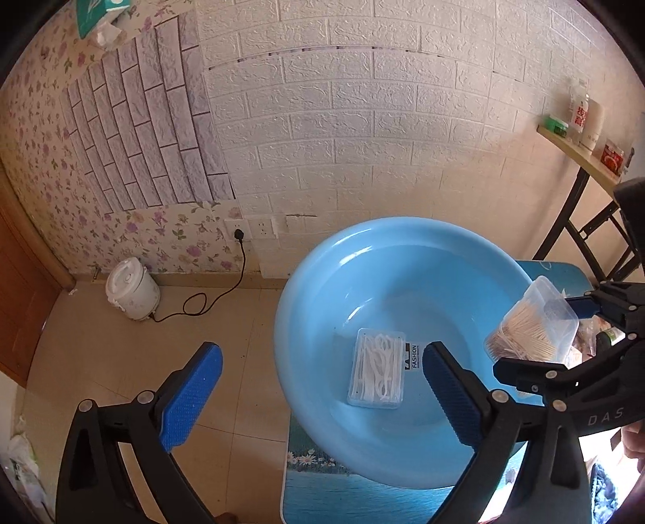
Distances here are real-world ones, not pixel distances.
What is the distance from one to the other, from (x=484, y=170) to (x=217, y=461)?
124.3 cm

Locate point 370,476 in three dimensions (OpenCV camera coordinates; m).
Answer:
(0.028, 0.117, 0.106)

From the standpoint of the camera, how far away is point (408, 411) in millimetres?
206

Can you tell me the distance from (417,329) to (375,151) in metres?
0.472

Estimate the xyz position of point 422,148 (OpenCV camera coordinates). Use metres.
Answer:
(0.253, -0.314, 0.535)

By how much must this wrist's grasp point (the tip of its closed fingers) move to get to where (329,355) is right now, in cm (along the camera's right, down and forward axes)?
(0.8, 4.9, 11.2)

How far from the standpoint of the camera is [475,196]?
2.015 ft

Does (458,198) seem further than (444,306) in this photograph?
Yes

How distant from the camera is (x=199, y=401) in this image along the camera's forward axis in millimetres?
80

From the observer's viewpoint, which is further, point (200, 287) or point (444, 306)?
point (200, 287)

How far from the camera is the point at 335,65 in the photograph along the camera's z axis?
39.7cm

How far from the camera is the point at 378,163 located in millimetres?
582

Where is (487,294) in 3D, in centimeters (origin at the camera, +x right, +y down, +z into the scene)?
(18.5, 2.4, 23.2)

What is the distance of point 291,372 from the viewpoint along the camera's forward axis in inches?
6.09

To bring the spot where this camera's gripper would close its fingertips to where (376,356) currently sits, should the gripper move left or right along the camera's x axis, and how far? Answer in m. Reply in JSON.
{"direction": "right", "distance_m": 0.054}

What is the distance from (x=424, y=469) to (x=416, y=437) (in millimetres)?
78

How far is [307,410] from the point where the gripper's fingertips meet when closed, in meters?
0.051

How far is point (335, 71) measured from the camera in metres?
0.407

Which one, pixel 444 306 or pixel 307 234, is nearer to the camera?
pixel 444 306

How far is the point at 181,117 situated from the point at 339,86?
410 millimetres

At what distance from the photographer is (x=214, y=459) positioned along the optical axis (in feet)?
2.018

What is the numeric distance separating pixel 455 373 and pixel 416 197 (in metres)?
0.664

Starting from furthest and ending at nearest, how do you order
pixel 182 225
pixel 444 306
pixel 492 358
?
pixel 182 225 > pixel 444 306 > pixel 492 358

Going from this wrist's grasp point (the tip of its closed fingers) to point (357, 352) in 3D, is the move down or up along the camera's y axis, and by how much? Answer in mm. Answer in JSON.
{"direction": "down", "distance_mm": 44}

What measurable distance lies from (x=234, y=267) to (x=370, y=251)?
780 mm

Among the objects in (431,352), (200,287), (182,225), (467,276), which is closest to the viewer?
(431,352)

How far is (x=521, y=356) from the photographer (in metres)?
0.100
